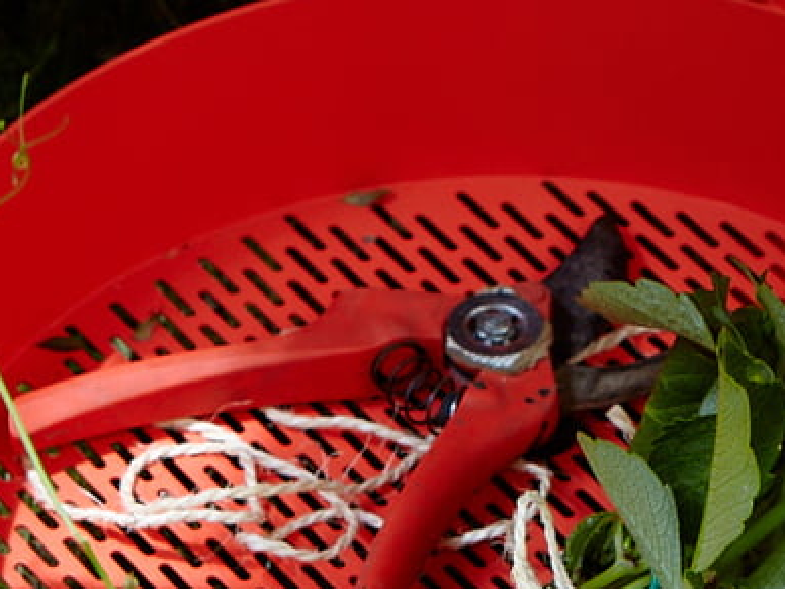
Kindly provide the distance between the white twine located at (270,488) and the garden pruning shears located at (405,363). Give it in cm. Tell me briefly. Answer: 7.3cm
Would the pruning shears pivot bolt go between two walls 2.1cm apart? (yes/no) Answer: no
